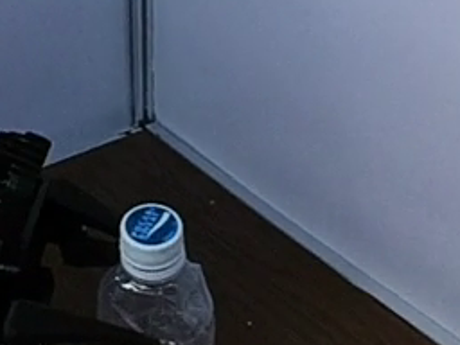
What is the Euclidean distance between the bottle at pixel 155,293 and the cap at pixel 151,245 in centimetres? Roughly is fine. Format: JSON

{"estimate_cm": 4}

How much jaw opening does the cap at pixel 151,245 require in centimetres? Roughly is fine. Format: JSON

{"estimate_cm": 3}

